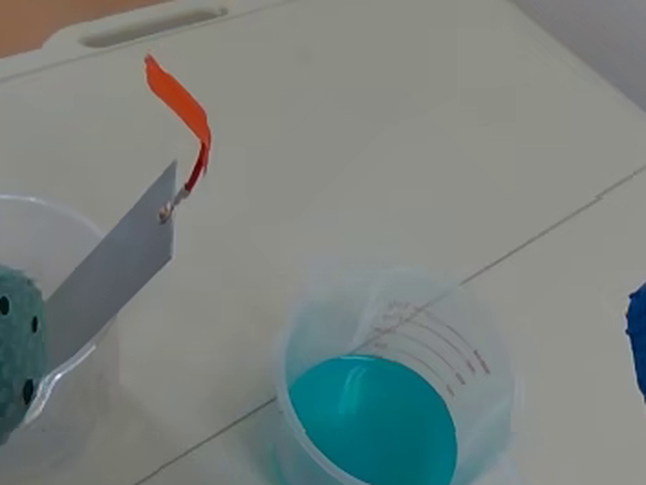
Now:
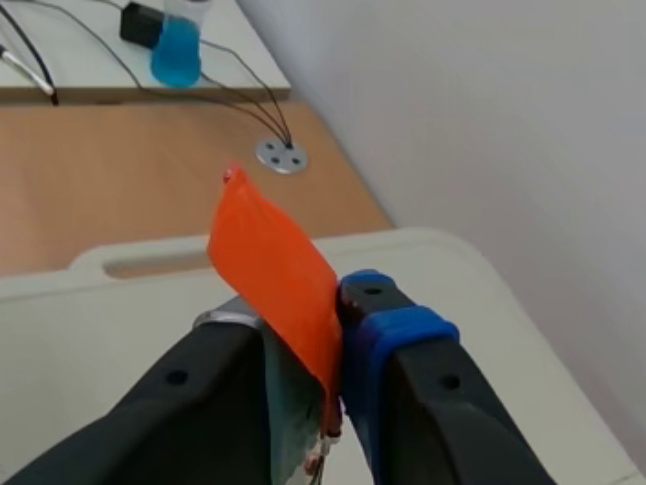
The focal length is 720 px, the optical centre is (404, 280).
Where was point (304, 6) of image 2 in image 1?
out of view
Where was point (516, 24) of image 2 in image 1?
out of view
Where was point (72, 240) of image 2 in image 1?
hidden
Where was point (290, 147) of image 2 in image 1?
out of view
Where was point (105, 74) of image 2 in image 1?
out of view
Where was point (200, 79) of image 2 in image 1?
out of view
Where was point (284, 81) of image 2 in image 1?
out of view
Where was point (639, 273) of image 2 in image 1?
out of view
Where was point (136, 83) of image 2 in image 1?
out of view
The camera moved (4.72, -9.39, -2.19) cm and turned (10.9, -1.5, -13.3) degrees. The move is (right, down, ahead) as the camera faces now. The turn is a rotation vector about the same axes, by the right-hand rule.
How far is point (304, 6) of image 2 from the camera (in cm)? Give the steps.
In image 1: out of view, so can't triangulate
Estimated depth ≈ 107.5 cm
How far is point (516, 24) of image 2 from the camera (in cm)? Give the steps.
In image 1: out of view, so can't triangulate
Estimated depth ≈ 75.4 cm
